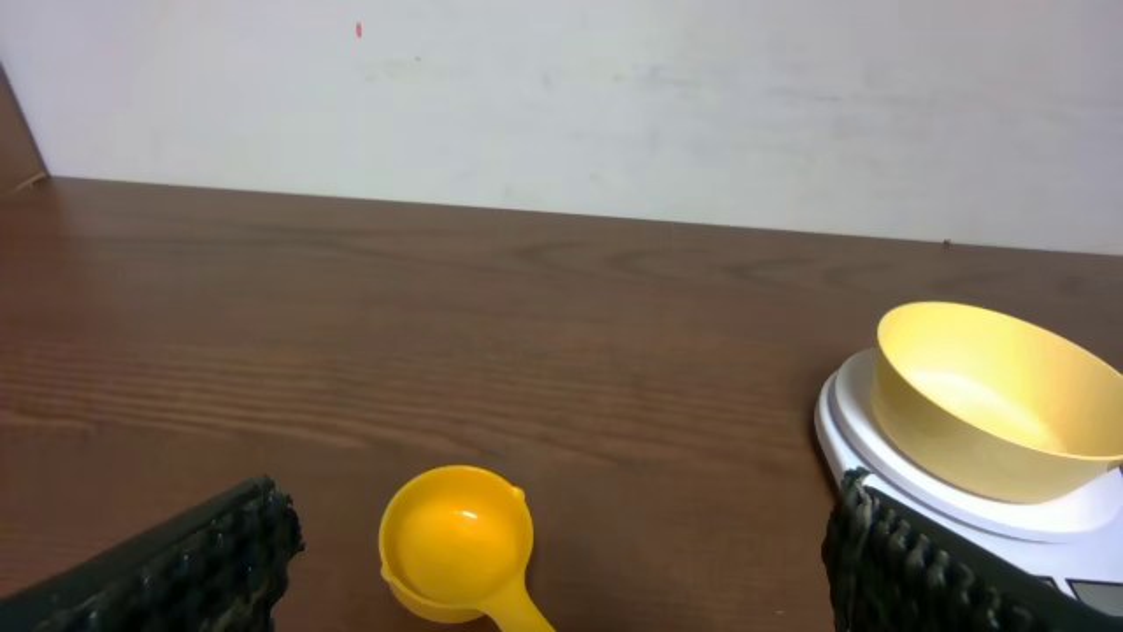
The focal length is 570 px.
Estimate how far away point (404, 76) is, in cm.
53.9
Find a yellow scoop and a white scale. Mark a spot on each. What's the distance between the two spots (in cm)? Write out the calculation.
Yellow scoop: pixel (458, 529), depth ≈ 26.5 cm
White scale: pixel (1058, 536), depth ≈ 26.6 cm
Difference across the image ≈ 28.2 cm
Depth difference = 26.6 − 26.5 = 0.1 cm
Straight-line distance = √(difference across the image² + depth difference²) = √(28.2² + 0.1²) = 28.2 cm
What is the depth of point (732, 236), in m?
0.592
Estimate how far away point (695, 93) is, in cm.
54.3
